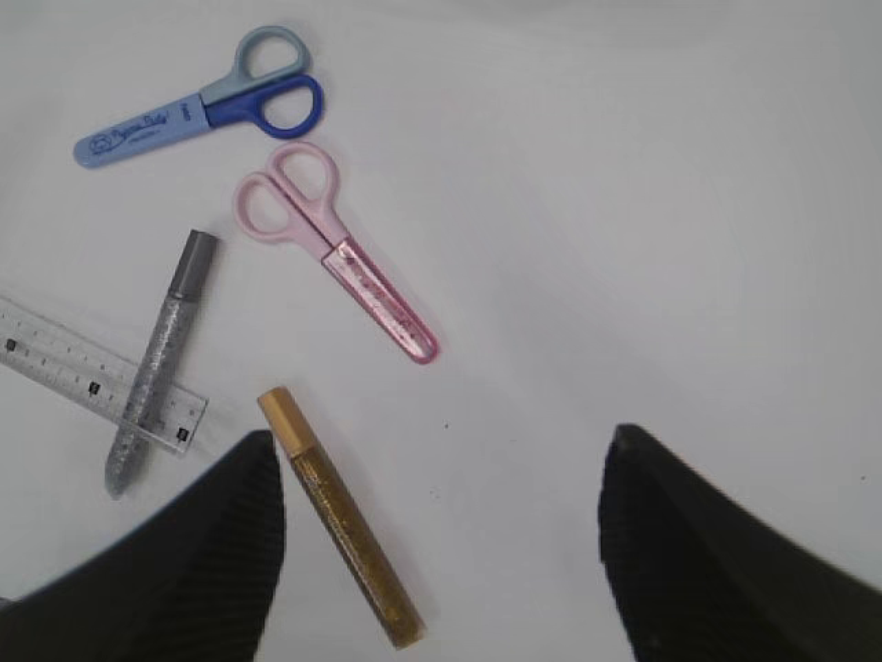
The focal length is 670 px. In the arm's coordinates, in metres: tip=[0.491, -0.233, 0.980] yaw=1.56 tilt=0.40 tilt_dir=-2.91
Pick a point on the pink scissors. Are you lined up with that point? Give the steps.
Pink scissors: at (313, 226)
Spot straight below the gripper: (472, 342)
Error right in the picture: about -0.075 m
Error up in the picture: about 0.054 m
Picture right, in the arm's axes = (cos(yaw), sin(yaw)) = (cos(1.56), sin(1.56)) = (0.011, 1.000)
Picture up, in the arm's axes = (-sin(yaw), cos(yaw)) = (-1.000, 0.011)
Move = error right * picture right + error up * picture up = -0.075 * (0.011, 1.000) + 0.054 * (-1.000, 0.011) = (-0.055, -0.074) m
New position = tip + move = (0.491, -0.233) + (-0.055, -0.074) = (0.436, -0.307) m
Length of the move = sqrt((-0.055)^2 + (-0.074)^2) = 0.092 m
Lined up (within 0.02 m)? 0.092 >= 0.02, so no
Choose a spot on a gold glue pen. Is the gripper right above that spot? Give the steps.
Gold glue pen: at (347, 527)
Spot straight below the gripper: (472, 342)
Error right in the picture: about -0.055 m
Error up in the picture: about -0.081 m
Picture right, in the arm's axes = (cos(yaw), sin(yaw)) = (cos(1.56), sin(1.56)) = (0.011, 1.000)
Picture up, in the arm's axes = (-sin(yaw), cos(yaw)) = (-1.000, 0.011)
Move = error right * picture right + error up * picture up = -0.055 * (0.011, 1.000) + (-0.081) * (-1.000, 0.011) = (0.080, -0.056) m
New position = tip + move = (0.491, -0.233) + (0.080, -0.056) = (0.571, -0.289) m
Length of the move = sqrt(0.080^2 + (-0.056)^2) = 0.098 m
Lined up (within 0.02 m)? 0.098 >= 0.02, so no
